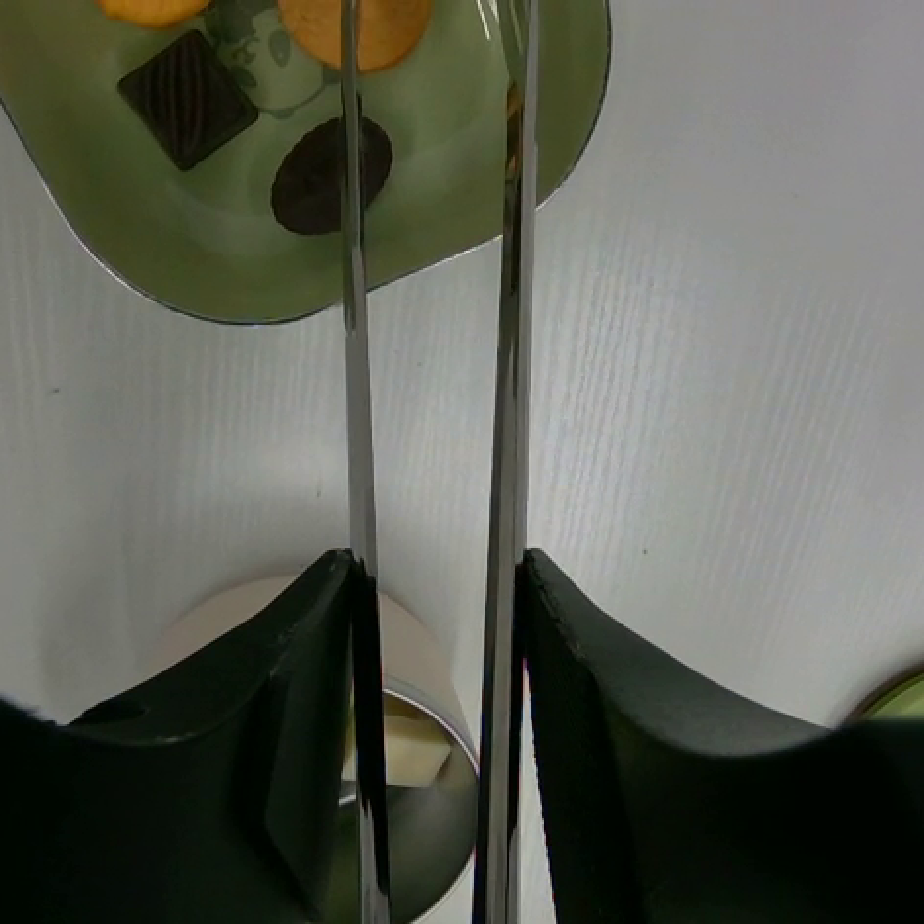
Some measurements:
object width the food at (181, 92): 25 mm
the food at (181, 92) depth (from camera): 200 mm
